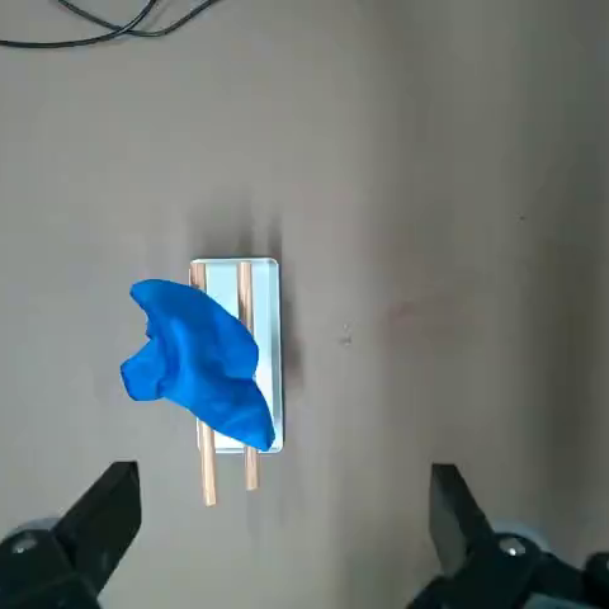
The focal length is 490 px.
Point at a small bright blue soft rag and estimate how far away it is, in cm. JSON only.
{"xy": [198, 360], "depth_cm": 42.5}
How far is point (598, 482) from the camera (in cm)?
62.6
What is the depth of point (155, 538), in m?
0.637
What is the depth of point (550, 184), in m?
0.578
